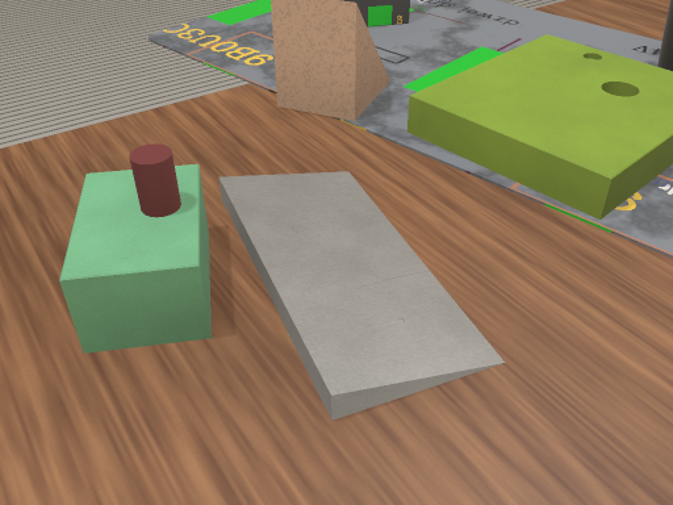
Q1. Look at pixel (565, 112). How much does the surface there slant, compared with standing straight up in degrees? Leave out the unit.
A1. 90

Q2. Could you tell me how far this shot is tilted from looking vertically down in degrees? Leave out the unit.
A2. 52

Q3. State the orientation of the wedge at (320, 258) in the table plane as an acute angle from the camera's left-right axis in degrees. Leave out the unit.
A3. 68

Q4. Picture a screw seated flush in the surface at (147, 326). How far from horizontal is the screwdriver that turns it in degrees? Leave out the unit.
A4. 0

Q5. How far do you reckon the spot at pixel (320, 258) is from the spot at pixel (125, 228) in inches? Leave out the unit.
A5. 3

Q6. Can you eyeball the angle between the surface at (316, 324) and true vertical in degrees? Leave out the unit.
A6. 79

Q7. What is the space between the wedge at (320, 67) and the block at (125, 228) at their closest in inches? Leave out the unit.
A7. 5

